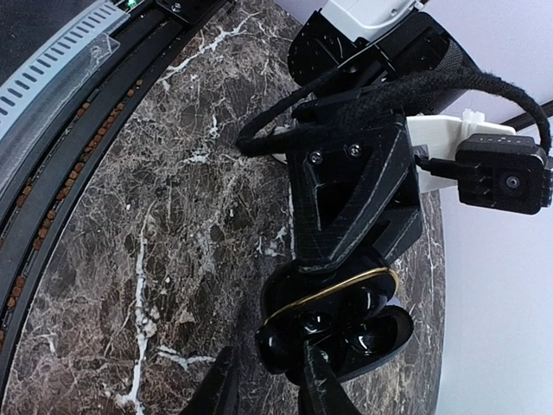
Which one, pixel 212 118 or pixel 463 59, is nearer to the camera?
pixel 463 59

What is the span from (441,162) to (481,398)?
1.996 ft

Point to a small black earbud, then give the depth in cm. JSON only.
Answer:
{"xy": [275, 344], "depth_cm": 9.7}

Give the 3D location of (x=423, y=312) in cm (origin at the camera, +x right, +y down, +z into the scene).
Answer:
(30.2, 20.2, 49.7)

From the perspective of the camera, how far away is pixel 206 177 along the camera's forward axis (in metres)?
0.292

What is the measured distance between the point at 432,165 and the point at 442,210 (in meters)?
0.694

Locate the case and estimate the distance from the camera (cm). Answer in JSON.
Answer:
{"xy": [346, 298], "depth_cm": 9.9}

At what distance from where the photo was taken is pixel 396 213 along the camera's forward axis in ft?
0.500

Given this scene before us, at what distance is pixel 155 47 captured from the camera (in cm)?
29.7

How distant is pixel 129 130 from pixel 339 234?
22.9 centimetres

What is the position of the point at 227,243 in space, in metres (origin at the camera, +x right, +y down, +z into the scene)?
(-0.040, 0.034, 0.286)

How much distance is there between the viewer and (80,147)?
0.219m

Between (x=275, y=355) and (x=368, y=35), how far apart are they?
0.230 meters

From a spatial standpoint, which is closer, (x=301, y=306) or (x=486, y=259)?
(x=301, y=306)

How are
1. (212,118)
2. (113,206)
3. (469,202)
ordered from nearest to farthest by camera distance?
(469,202), (113,206), (212,118)

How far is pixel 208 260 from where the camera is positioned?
10.56 inches

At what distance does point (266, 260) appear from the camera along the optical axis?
1.013 ft

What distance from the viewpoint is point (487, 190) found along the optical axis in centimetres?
12.2

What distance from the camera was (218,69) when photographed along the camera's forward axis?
34.7 centimetres
